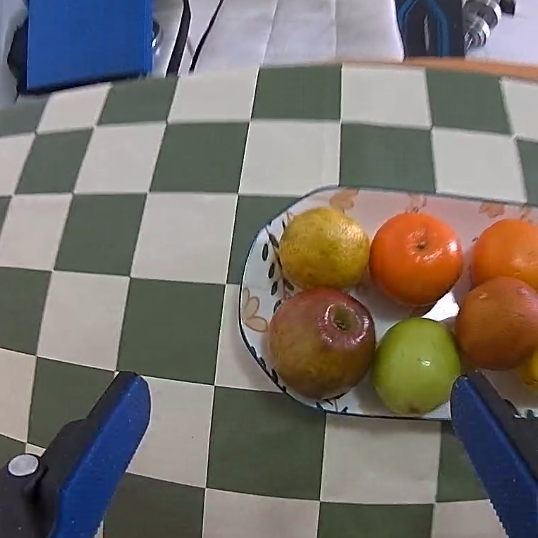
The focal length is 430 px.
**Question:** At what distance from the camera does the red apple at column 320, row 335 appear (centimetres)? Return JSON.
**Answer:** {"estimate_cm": 23.1}

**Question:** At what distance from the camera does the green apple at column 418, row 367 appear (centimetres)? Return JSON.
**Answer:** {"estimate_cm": 22.9}

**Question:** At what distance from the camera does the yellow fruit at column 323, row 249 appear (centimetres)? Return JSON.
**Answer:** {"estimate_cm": 25.6}

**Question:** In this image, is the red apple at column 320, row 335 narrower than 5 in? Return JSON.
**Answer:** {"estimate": true}

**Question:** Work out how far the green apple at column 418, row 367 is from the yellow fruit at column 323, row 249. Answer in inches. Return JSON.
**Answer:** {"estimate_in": 3.5}

